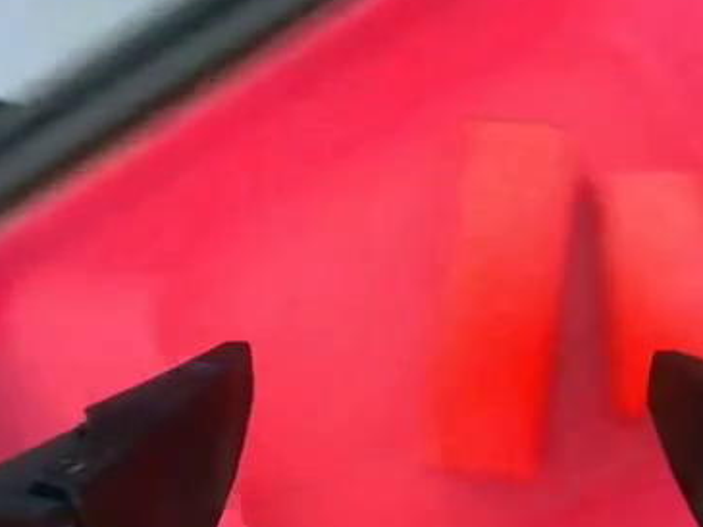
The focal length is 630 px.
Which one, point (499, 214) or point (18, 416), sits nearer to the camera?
point (499, 214)

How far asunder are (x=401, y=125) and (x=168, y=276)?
0.084 metres

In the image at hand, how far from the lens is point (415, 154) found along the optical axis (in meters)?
0.178

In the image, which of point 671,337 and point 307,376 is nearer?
point 671,337

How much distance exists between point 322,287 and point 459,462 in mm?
62

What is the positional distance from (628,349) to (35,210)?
0.172 metres

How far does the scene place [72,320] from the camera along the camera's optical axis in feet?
0.671

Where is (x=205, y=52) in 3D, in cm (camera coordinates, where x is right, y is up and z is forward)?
(-3.9, 5.7, 17.4)

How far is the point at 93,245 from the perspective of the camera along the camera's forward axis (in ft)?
0.659

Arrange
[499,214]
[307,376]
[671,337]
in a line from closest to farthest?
[671,337], [499,214], [307,376]

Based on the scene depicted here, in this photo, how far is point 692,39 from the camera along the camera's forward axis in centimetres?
16.1

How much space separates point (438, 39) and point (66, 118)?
108 millimetres

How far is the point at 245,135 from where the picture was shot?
0.187 meters

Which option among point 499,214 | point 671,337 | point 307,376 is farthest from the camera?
point 307,376

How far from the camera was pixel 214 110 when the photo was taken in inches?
7.14

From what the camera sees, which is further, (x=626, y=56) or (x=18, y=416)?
(x=18, y=416)

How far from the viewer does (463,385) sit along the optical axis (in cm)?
16.0

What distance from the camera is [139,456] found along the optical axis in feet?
0.228

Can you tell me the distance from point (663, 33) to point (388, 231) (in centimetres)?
9.2

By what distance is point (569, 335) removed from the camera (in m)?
0.165

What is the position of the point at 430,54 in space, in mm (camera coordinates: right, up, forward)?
(23, 59, 178)

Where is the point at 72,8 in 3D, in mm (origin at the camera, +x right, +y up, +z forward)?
(-473, 434, 1105)

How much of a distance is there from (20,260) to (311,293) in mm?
94
